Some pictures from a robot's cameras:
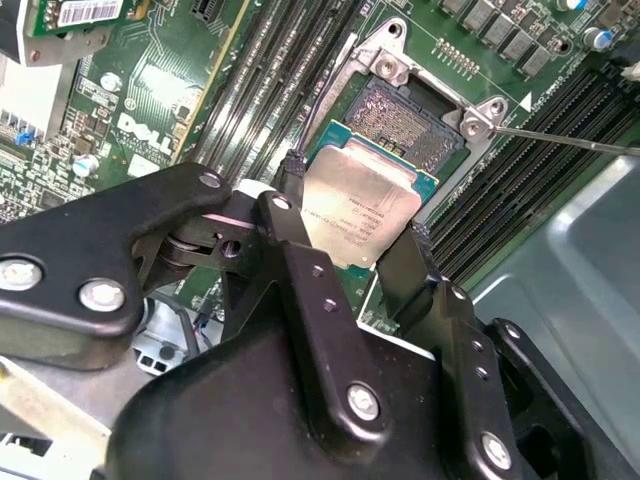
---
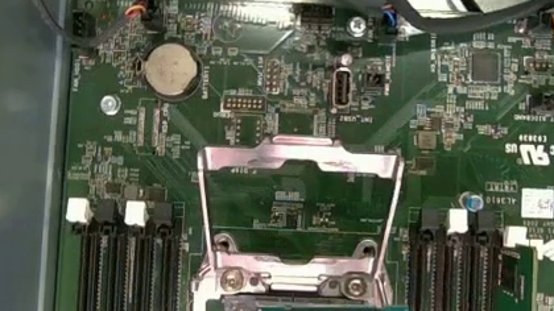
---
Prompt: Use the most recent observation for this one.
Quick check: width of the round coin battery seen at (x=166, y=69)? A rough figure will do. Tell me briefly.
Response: Maybe 2 cm.

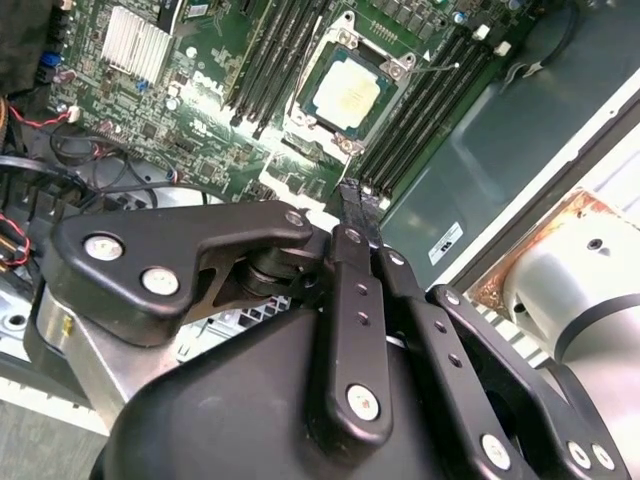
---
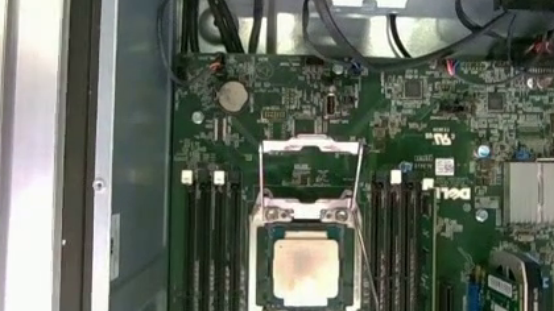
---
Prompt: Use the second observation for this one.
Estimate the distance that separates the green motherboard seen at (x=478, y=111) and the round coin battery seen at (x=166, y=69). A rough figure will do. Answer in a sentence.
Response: I get 12 cm.

